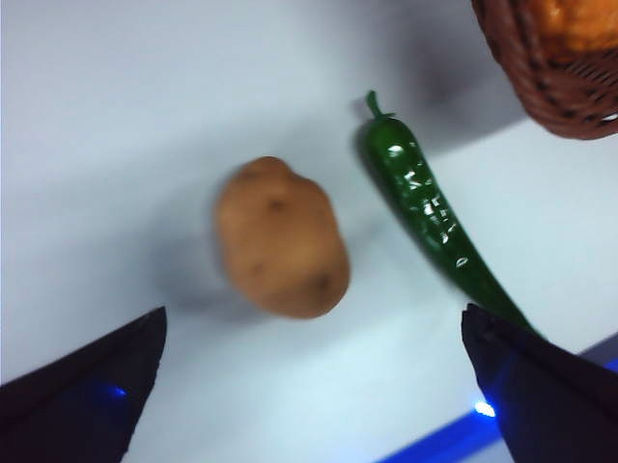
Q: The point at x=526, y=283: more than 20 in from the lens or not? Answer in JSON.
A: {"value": false}
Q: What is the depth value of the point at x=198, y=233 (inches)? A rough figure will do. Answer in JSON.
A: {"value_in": 10}
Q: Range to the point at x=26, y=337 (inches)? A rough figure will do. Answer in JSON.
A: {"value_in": 10}
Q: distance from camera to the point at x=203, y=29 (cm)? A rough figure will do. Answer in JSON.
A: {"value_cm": 29}
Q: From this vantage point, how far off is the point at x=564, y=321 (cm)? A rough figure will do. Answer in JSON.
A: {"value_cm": 30}
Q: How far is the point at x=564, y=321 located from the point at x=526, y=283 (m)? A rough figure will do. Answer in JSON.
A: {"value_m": 0.04}
